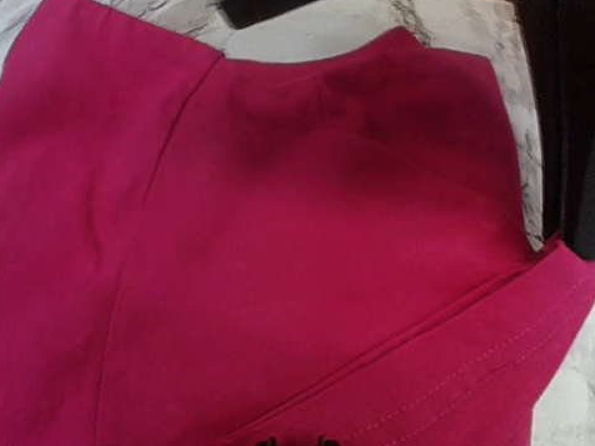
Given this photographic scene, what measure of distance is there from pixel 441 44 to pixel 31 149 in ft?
0.616

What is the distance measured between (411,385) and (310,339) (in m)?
0.030

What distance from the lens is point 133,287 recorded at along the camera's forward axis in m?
0.114

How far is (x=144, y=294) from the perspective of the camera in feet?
0.372

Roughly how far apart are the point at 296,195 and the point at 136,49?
0.275ft

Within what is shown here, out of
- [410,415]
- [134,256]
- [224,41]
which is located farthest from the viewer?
[224,41]

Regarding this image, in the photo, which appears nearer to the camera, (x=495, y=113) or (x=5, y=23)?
(x=495, y=113)

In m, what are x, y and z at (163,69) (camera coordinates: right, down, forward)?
(-0.048, -0.056, 0.140)

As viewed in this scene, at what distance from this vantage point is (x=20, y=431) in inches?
3.66

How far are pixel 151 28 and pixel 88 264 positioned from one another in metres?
0.091

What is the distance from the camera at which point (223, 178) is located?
12.9cm

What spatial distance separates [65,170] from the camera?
129 mm

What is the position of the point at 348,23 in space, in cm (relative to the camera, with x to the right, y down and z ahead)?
(2.5, -9.9, 19.2)

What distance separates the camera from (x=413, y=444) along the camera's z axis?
0.307 ft

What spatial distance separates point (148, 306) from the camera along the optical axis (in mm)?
112

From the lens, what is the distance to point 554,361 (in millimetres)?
102

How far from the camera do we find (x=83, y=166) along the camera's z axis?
130mm

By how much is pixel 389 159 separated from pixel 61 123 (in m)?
0.117

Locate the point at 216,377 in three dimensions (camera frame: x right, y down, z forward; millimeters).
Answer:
(-21, 41, 104)

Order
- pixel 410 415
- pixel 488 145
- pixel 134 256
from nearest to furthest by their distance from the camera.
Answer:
pixel 410 415 → pixel 134 256 → pixel 488 145

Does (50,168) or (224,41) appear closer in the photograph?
(50,168)

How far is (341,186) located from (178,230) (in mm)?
52

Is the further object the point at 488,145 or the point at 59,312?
the point at 488,145
